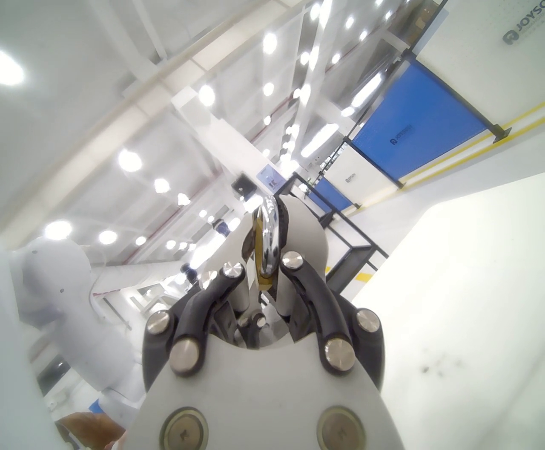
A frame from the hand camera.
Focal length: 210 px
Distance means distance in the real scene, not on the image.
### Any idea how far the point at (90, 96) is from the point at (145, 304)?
4.36m.

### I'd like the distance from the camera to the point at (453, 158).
2.09m.

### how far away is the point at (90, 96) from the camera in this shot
2.25m.

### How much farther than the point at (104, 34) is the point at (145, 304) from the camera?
2.76m.

